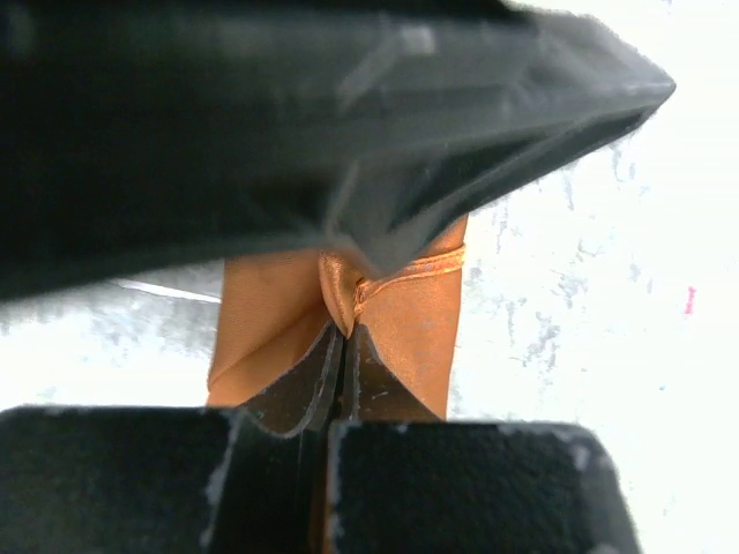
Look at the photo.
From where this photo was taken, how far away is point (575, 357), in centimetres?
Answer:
21.1 centimetres.
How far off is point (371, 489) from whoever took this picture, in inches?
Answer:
1.2 inches.
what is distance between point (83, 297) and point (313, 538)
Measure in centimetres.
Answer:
13.4 centimetres.
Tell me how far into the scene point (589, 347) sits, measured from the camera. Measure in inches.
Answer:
8.4 inches.
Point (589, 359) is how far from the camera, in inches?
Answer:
8.4 inches.
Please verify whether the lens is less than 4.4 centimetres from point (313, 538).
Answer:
No.
